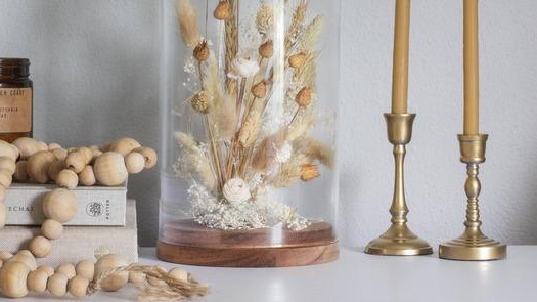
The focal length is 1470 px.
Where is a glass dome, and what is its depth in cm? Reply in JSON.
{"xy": [250, 97], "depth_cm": 117.3}
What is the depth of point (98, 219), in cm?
108.9
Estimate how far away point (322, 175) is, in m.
1.213
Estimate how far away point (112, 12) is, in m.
1.325
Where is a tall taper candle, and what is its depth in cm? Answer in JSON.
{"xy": [403, 0], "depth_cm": 122.5}
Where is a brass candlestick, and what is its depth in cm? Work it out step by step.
Pixel: (399, 205)
Edges: (398, 255), (399, 114)
Span in the image = √((399 - 398)² + (255 - 114)²) = 141 px
Actual span ≈ 11.7 cm
Distance = focal length · actual span / span in the image = 1470 · 11.7 / 141 = 122.0 cm
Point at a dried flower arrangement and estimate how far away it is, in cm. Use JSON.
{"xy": [248, 92], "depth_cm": 117.4}
